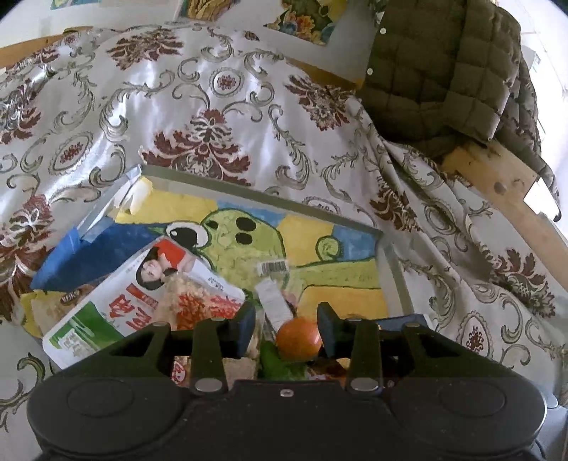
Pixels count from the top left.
In camera coordinates, the spot at pixel x=313, y=212 has a depth of 14.0 inches.
Weighing the spot at pixel x=305, y=231 against the spot at pixel x=256, y=296 for camera distance, the nearer is the spot at pixel x=256, y=296.
Depth comparison of the spot at pixel x=293, y=34 and the spot at pixel x=351, y=242: the farther is the spot at pixel x=293, y=34.
The spot at pixel x=381, y=71 is at a depth of 23.2 inches.
Looking through the camera, the spot at pixel x=154, y=198 is about 11.9 inches away.
